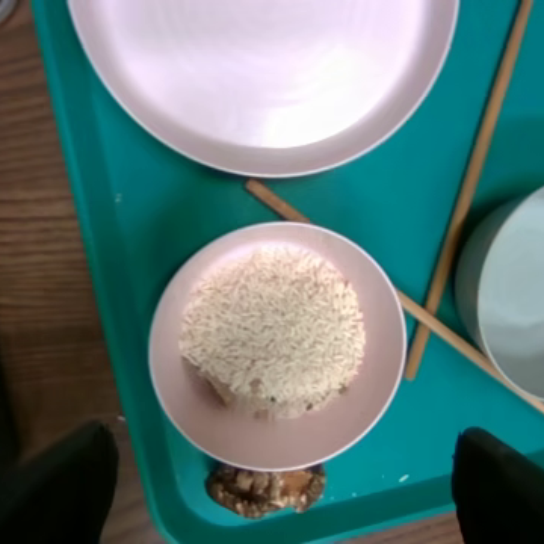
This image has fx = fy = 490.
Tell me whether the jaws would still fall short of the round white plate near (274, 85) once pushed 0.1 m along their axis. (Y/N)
Y
